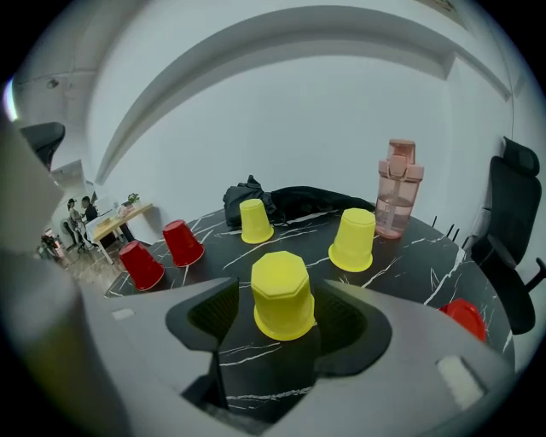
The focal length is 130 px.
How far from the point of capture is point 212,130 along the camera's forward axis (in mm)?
558

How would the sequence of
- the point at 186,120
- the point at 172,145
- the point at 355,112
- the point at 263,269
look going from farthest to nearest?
the point at 172,145 → the point at 186,120 → the point at 355,112 → the point at 263,269

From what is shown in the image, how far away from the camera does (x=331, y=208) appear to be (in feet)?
1.088

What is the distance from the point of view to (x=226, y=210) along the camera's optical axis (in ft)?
1.113

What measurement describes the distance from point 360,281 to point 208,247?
0.294m

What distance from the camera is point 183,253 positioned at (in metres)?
0.214

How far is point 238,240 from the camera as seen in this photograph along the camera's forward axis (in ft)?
0.916

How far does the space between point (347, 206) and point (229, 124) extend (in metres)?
0.633

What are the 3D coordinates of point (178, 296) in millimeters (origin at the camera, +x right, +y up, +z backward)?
(-60, -50, -62)

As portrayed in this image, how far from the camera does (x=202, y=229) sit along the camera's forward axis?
1.136 ft

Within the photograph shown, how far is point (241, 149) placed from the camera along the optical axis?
57.7 cm

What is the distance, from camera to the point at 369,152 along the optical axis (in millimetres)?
439

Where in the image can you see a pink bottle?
[399, 189]

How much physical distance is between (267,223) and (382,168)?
24.9 cm

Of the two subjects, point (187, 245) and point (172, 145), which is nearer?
point (187, 245)

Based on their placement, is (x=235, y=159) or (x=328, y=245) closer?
(x=328, y=245)

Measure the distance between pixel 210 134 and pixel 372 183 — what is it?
0.840 m

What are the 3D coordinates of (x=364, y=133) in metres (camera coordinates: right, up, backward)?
(0.372, 0.343, -0.411)
